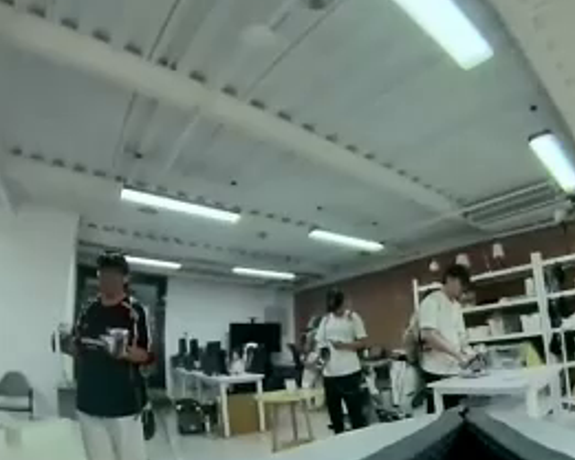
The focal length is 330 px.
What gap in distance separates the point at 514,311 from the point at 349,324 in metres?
2.167

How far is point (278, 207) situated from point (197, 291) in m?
2.741

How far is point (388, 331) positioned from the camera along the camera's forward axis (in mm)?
5052

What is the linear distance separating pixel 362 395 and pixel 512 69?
3.154 metres

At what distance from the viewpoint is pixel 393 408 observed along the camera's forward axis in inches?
162.19

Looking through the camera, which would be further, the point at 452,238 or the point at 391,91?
the point at 452,238

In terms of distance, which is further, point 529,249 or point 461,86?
point 529,249

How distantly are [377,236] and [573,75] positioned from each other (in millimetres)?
3533

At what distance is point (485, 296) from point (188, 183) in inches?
153.18

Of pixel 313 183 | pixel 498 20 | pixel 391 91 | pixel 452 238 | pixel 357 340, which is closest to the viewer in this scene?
pixel 498 20

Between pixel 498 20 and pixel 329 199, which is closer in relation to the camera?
pixel 498 20

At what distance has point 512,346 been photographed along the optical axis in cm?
317.7

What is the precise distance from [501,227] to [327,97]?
3.081m

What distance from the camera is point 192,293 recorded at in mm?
6377

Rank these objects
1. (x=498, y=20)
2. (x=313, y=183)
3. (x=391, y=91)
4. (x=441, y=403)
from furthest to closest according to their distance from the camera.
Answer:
(x=313, y=183) → (x=391, y=91) → (x=441, y=403) → (x=498, y=20)

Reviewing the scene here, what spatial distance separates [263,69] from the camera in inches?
90.26

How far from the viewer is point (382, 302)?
17.287 feet

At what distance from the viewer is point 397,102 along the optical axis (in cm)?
239.0

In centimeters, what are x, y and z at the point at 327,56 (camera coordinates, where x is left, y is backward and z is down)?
(-18.4, -209.4, -112.3)

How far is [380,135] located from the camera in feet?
9.292

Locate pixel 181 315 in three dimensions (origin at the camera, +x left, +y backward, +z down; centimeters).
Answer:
(190.6, -623.1, 145.7)

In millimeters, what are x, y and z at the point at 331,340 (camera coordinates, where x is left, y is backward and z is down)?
(-373, -3171, 1056)

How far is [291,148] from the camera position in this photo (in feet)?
9.358
